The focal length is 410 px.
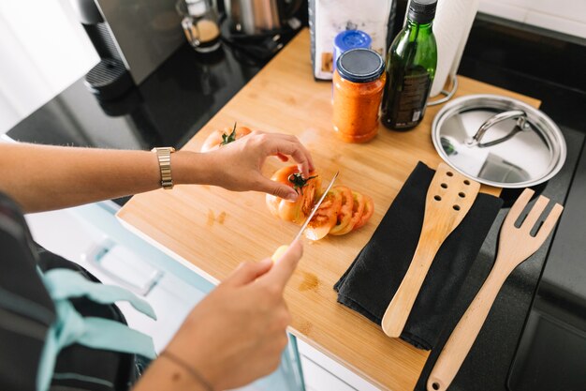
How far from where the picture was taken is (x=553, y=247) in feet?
2.39

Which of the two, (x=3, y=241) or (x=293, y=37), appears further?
(x=293, y=37)

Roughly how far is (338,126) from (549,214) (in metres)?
0.43

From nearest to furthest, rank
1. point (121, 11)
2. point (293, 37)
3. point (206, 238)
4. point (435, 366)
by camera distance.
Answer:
point (435, 366) → point (206, 238) → point (121, 11) → point (293, 37)

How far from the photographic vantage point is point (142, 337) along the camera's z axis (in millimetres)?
534

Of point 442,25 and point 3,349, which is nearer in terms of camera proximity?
point 3,349

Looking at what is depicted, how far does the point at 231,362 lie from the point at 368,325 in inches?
11.2

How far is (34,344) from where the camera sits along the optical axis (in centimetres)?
41

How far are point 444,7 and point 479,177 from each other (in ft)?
1.10

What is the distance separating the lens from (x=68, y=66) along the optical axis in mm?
1287

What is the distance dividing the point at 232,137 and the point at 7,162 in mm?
382

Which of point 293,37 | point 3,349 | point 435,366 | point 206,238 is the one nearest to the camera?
point 3,349

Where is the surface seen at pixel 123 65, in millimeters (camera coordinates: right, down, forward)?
(-423, -324, 1022)

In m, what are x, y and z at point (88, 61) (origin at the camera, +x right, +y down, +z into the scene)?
(-0.62, -0.41, 1.25)

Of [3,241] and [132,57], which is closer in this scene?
[3,241]

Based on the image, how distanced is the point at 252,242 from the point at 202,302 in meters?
0.32

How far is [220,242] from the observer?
761mm

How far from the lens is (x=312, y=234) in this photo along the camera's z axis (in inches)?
28.8

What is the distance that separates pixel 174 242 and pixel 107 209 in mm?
226

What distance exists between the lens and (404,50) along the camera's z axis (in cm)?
77

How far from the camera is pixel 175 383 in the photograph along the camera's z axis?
39 centimetres

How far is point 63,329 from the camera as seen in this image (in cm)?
45

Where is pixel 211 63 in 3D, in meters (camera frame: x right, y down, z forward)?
(-0.22, -0.36, 1.11)
